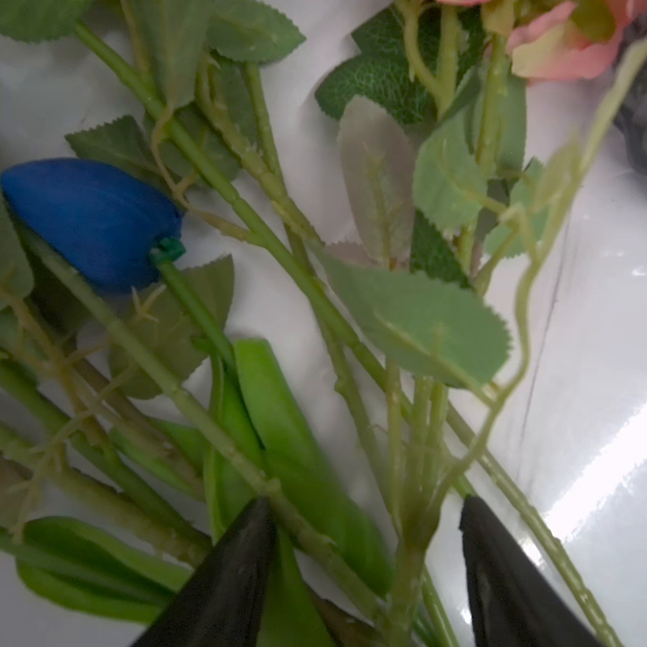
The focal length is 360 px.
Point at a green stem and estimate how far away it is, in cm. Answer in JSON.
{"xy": [311, 540], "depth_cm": 10.0}
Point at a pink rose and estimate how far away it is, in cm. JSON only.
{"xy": [552, 52], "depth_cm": 9.7}
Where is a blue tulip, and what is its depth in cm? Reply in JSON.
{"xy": [102, 217], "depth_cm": 10.0}
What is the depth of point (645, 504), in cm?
11.4
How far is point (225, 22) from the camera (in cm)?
11.1
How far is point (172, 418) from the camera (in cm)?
11.6
